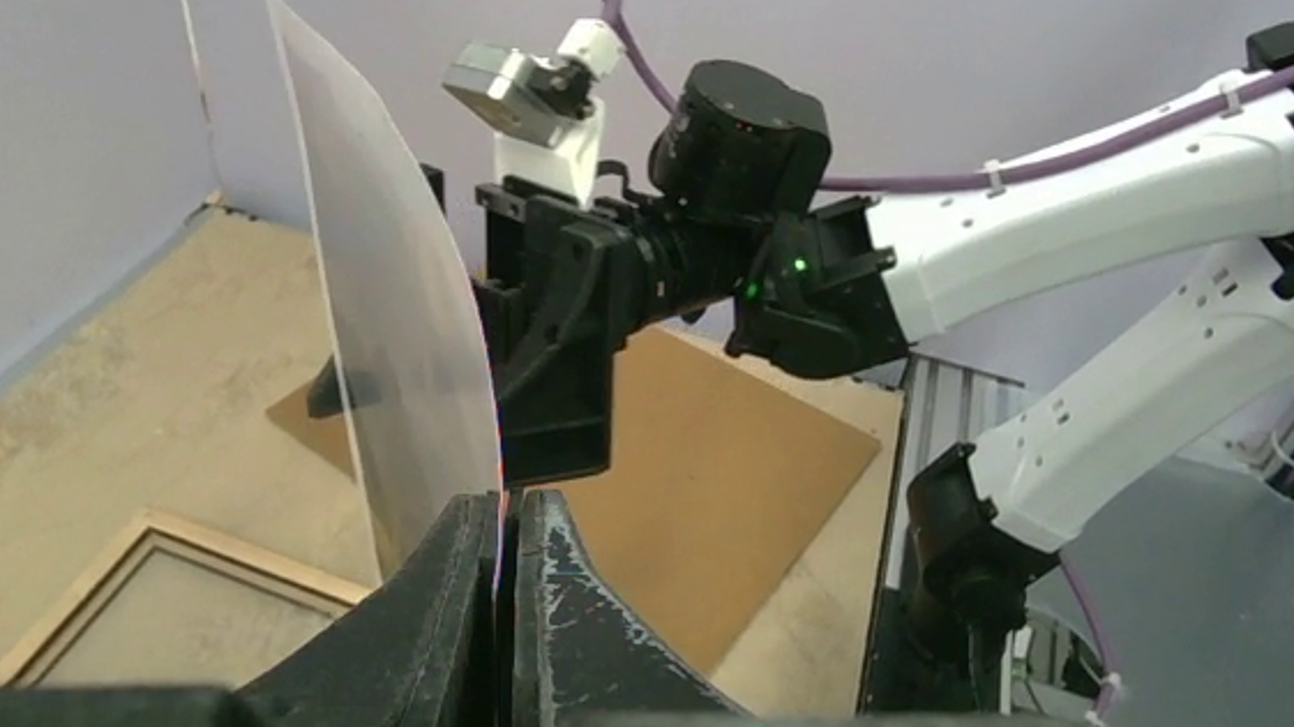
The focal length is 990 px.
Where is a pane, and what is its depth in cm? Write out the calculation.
Pixel: (192, 628)
Opposite edges: (94, 618), (323, 615)
Span in the image = √((323 - 94)² + (618 - 615)²) = 229 px
Actual span ≈ 15.0 cm
Distance = focal length × actual span / span in the image = 990 × 15.0 / 229 = 64.8 cm
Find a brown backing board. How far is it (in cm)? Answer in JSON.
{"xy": [734, 462], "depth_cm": 79.6}
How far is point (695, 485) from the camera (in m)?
0.775
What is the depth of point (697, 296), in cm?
46.8
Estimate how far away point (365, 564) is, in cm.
70.1
